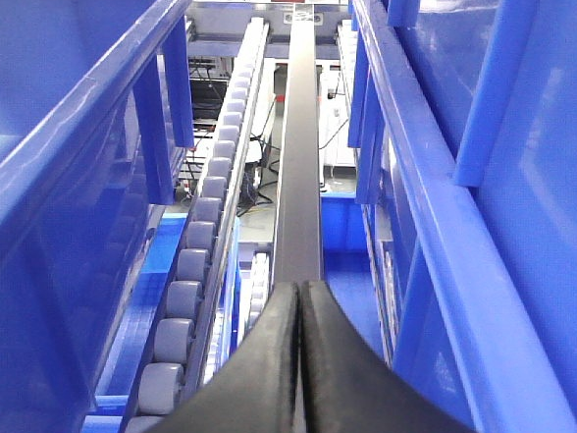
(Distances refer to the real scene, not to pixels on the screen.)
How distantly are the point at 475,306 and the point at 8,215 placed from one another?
0.15 meters

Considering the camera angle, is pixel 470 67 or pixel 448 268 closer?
pixel 448 268

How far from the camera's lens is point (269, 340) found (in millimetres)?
89

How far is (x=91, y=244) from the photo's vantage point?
0.923ft

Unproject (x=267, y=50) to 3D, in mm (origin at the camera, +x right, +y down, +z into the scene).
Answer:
(-37, -291, 840)

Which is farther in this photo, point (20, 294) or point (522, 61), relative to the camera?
point (20, 294)

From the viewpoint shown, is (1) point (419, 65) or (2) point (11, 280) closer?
(2) point (11, 280)

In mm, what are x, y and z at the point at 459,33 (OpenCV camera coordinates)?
(78, -83, 217)

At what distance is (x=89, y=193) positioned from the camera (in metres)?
0.27

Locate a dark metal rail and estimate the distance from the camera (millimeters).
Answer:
[300,152], 533 millimeters

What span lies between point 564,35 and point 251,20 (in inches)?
31.05

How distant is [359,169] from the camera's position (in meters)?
0.48

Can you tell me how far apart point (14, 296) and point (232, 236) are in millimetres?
286

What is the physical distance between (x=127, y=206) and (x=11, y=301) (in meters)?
0.17

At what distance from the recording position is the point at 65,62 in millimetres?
472

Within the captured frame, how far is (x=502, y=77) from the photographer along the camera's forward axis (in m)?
0.15

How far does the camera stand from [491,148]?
164mm

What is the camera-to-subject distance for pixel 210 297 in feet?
1.29
